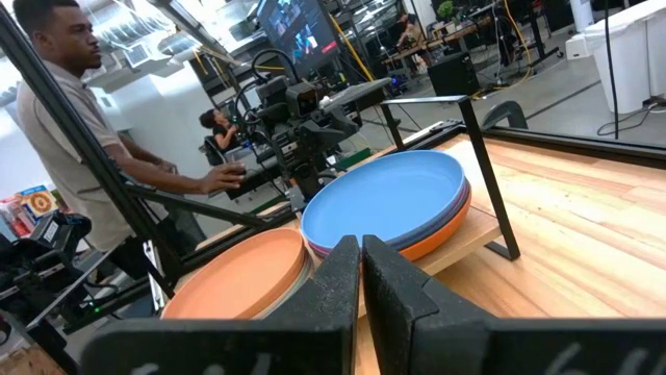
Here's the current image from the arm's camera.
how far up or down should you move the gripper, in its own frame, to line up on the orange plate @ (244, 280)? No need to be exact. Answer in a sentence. For the arm to point straight at the orange plate @ (244, 280), its up/down shift in the gripper's frame is 191 millimeters down.
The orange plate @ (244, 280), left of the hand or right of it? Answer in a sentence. The side of the gripper that the orange plate @ (244, 280) is on is the left.
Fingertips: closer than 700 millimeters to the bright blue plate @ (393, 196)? Yes
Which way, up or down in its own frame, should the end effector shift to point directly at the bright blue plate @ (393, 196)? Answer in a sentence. To aim directly at the bright blue plate @ (393, 196), the end effector must shift, in its own frame, down.
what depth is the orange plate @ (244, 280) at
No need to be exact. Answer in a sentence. The camera is separated from the orange plate @ (244, 280) by 409 millimeters.
